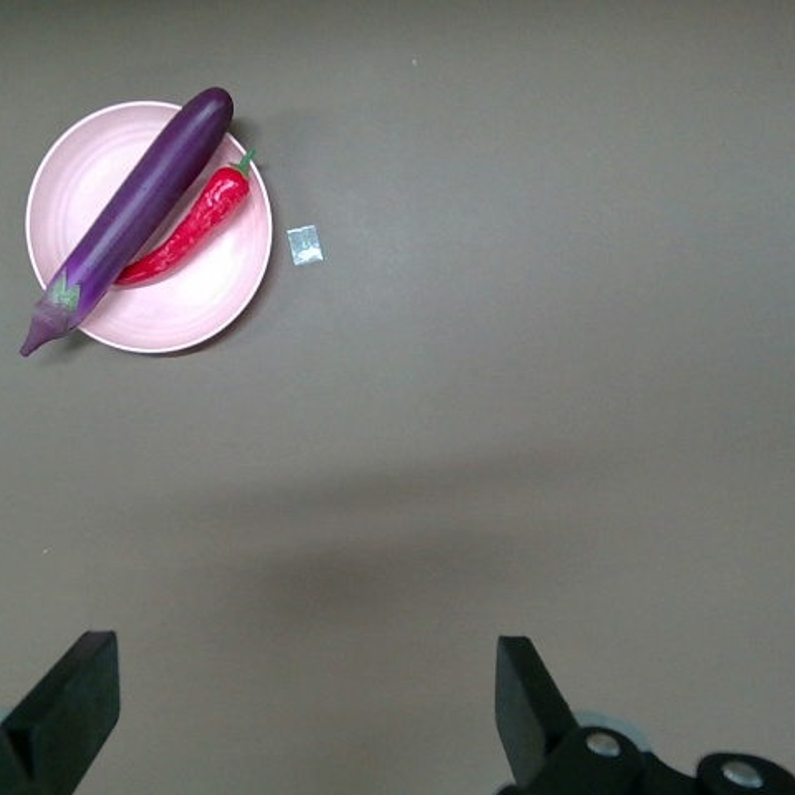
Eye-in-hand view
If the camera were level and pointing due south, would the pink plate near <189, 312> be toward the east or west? East.
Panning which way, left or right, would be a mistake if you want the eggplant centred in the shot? Right.
